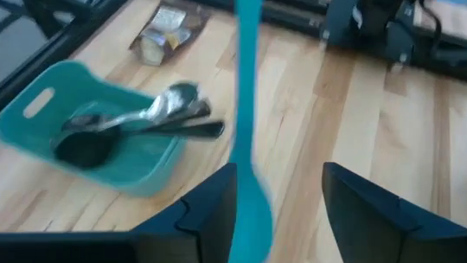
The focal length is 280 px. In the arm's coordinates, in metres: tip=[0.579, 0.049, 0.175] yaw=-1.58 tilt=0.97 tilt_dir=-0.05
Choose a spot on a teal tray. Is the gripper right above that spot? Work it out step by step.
Teal tray: pixel (32, 108)
Spot straight below the gripper: (261, 262)
Error right in the picture ≈ -0.230 m
Error up in the picture ≈ 0.129 m
Picture right, in the arm's axes = (cos(yaw), sin(yaw)) = (cos(-1.58), sin(-1.58)) = (-0.009, -1.000)
Picture up, in the arm's axes = (-sin(yaw), cos(yaw)) = (1.000, -0.009)
Move = error right × picture right + error up × picture up = -0.230 × (-0.009, -1.000) + 0.129 × (1.000, -0.009) = (0.131, 0.229) m
Goal = tip + move = (0.579, 0.049) + (0.131, 0.229) = (0.710, 0.278) m
Distance to move = √(0.131² + 0.229²) = 0.264 m
Lined up (within 0.02 m)? 0.264 ≥ 0.02, so no
